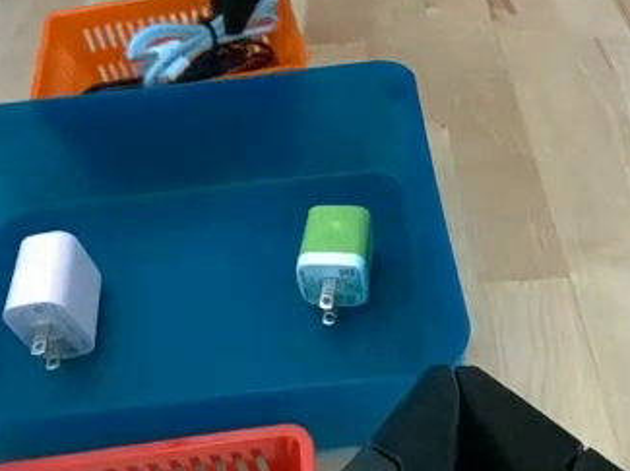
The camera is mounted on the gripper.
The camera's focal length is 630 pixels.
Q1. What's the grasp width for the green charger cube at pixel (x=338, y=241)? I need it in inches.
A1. Approximately 1.3 in.

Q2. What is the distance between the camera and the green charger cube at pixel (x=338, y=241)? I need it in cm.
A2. Approximately 29.1 cm.

